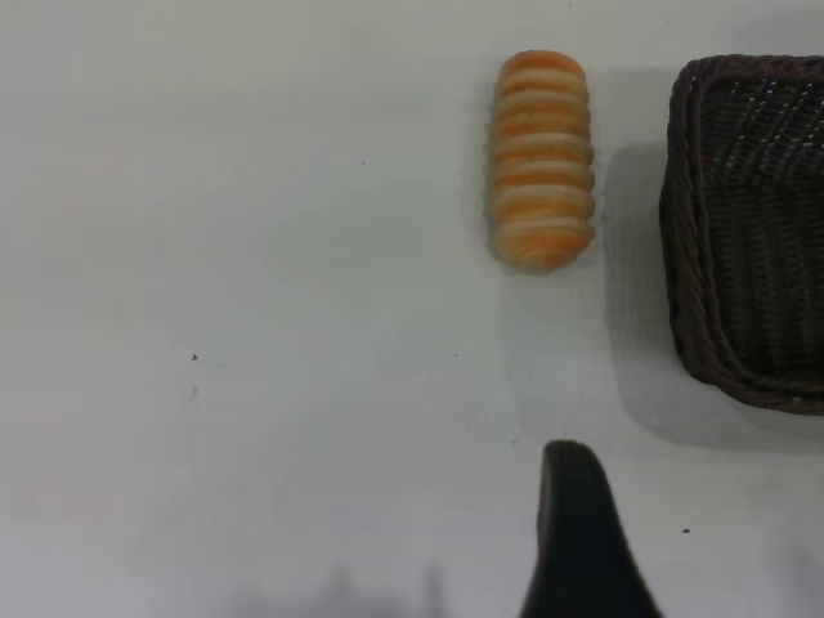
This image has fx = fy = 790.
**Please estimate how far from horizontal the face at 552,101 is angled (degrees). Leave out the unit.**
4

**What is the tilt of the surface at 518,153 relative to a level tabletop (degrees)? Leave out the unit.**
27

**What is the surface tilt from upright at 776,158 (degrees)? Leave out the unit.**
13

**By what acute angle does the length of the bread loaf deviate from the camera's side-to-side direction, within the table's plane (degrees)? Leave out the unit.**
88

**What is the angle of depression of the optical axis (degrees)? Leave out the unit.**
70

